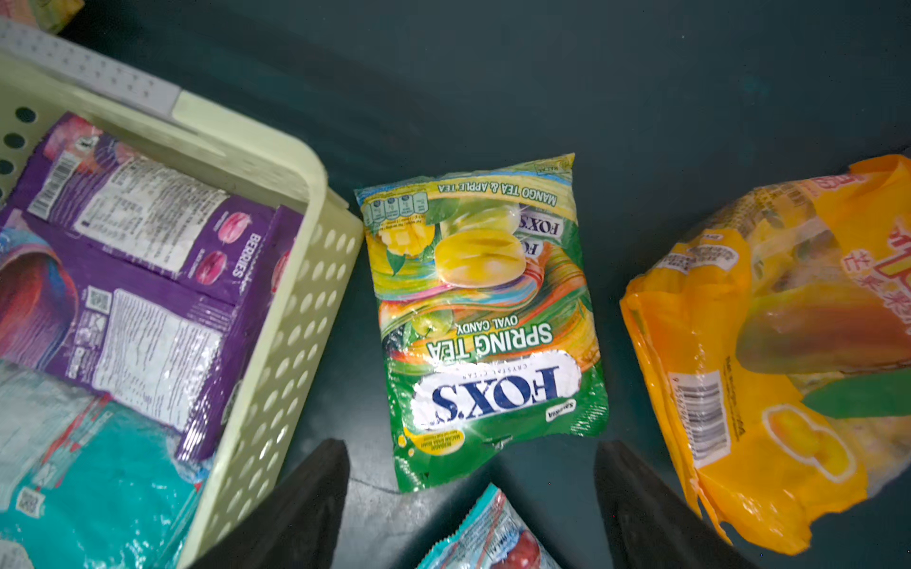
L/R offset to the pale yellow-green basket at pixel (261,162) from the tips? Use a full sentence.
Measured sideways from the fingers, the position of the pale yellow-green basket is 0.085 meters left.
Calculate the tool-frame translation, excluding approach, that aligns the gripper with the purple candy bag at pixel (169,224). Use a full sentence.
It's 0.157 meters left and 0.037 meters up in the gripper's frame.
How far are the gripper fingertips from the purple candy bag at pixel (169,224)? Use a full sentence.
The Euclidean distance from the gripper fingertips to the purple candy bag at pixel (169,224) is 0.188 meters.
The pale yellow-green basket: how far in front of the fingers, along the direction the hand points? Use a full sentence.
For the fingertips to be even with the pale yellow-green basket, the arm must advance 0.074 meters.
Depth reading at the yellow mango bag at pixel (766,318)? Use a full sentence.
From the lens, the yellow mango bag at pixel (766,318) is about 0.165 meters away.
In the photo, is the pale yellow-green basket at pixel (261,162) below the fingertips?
No.
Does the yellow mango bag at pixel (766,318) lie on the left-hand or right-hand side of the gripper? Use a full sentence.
Relative to the end effector, the yellow mango bag at pixel (766,318) falls on the right.
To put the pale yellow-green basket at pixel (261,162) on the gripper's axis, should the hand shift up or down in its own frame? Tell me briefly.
It's up.
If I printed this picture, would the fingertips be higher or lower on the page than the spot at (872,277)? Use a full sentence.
The fingertips are lower in the picture.
